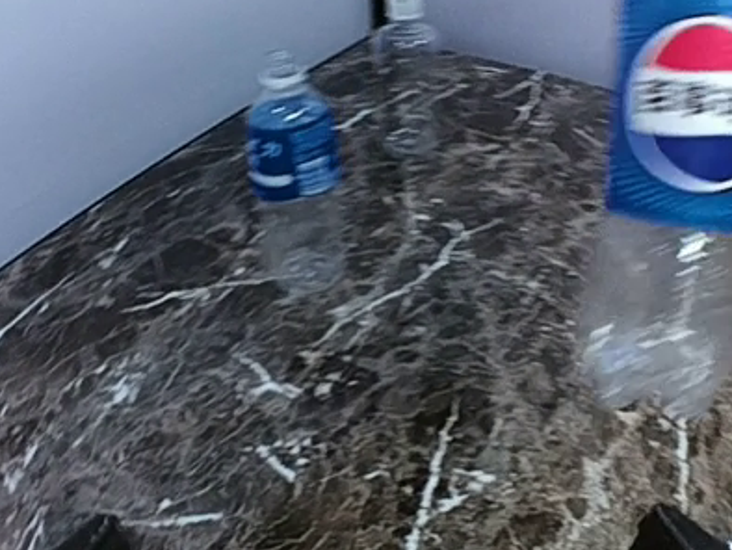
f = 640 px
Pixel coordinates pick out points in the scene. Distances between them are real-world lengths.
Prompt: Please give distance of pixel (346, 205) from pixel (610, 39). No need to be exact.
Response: 51 centimeters

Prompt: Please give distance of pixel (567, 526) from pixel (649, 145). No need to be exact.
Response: 27 centimeters

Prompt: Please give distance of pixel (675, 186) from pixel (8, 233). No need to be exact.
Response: 66 centimeters

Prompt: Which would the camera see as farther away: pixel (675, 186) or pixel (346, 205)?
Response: pixel (346, 205)

